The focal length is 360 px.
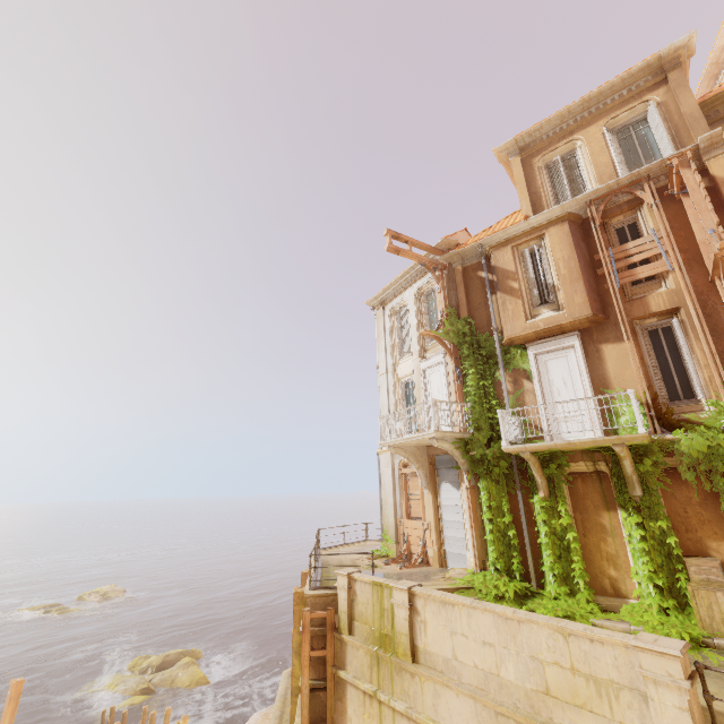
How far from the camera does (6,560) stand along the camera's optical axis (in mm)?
74750

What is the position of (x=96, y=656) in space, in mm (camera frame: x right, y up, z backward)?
(-20851, -23163, -28453)

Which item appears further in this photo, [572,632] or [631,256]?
[631,256]

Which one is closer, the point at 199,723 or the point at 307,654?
the point at 307,654

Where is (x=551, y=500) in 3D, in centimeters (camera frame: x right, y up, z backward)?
(582, -426, -1112)

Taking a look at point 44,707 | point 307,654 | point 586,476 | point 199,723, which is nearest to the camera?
point 307,654

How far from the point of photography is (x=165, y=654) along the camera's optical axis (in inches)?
976

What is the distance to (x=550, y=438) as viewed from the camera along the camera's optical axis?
1174 cm

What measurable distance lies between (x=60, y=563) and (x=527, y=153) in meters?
96.3

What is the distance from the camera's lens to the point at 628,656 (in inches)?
220

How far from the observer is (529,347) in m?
12.8

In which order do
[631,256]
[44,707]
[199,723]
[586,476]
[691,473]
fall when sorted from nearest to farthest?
1. [691,473]
2. [586,476]
3. [631,256]
4. [199,723]
5. [44,707]

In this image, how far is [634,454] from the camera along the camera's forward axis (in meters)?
9.84

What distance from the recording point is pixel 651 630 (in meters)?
8.48

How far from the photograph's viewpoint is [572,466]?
11.2 m

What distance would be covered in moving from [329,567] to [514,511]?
7.59m

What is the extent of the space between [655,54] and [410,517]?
19203 mm

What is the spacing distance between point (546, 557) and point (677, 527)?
3.38m

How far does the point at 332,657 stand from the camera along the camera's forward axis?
403 inches

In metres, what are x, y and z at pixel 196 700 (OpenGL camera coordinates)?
(-9.68, -19.79, -21.14)

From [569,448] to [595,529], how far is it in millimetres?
2567

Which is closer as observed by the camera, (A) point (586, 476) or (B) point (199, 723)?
(A) point (586, 476)

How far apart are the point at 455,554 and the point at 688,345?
10.2m
